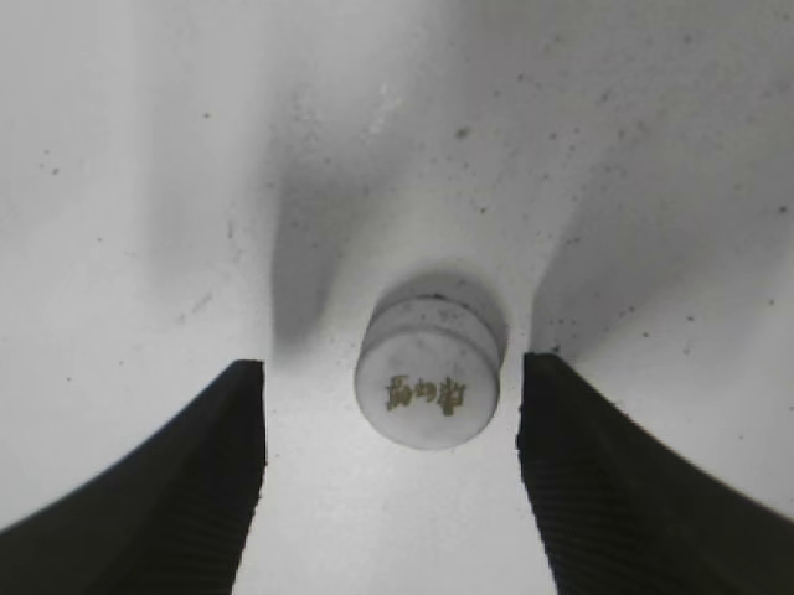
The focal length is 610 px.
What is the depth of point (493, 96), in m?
0.101
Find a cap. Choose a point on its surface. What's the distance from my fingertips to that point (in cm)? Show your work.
Where the fingertips would meet: pixel (394, 402), depth ≈ 12.1 cm
Cap: pixel (428, 374), depth ≈ 11.2 cm
Forward = object depth - fingertip depth = 11.2 - 12.1 = -0.9 cm
Right of the fingertips ≈ 0.6 cm
Down from the fingertips ≈ -0.7 cm
Distance = √(forward² + right² + down²) = √((-0.9)² + 0.6² + (-0.7)²) = 1.3 cm
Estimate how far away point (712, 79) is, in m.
0.094
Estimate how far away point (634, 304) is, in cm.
11.2
